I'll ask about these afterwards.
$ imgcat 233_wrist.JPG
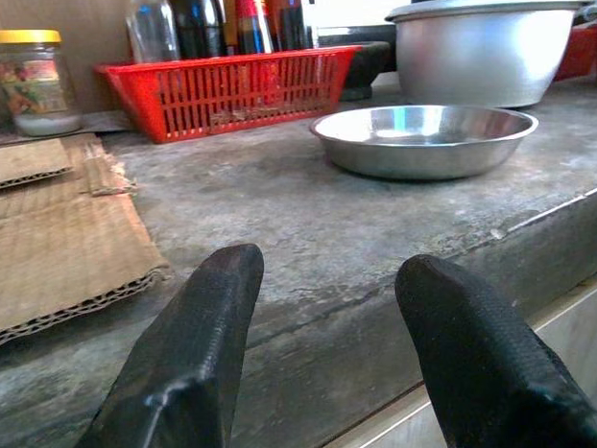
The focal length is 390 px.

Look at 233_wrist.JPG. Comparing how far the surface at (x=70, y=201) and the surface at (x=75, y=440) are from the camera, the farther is the surface at (x=70, y=201).
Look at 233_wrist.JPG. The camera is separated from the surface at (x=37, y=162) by 34.8 cm.
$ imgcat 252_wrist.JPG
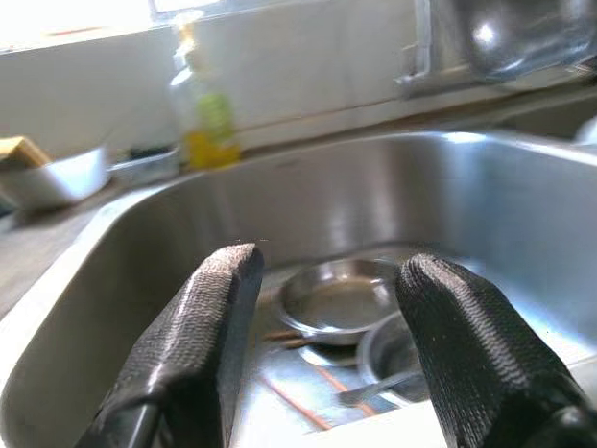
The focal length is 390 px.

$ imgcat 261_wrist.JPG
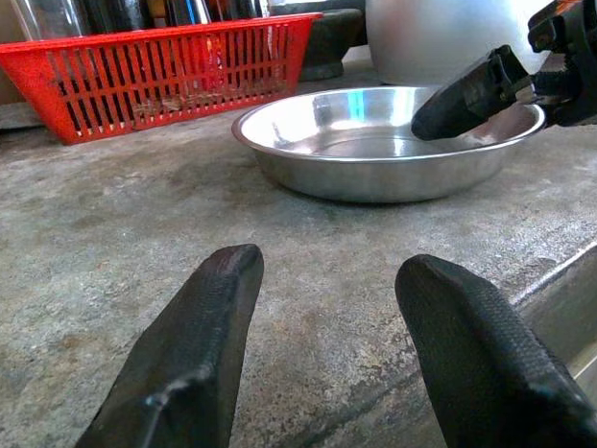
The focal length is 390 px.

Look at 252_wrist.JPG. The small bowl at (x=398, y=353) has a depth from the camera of 38.8 cm.
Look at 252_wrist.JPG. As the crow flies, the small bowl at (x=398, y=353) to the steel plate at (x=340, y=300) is 15.3 cm.
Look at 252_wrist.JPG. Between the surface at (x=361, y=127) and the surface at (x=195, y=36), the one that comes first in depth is the surface at (x=195, y=36).
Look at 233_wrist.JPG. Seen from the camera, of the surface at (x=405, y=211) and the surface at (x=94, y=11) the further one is the surface at (x=94, y=11).
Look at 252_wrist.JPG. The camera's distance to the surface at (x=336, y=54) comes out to 56.6 cm.
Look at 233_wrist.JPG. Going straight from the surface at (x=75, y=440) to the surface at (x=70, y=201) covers 18.2 cm.
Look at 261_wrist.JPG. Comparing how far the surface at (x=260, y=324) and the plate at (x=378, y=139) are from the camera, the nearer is the surface at (x=260, y=324).
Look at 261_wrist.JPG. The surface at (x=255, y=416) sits 9.7 cm from the camera.
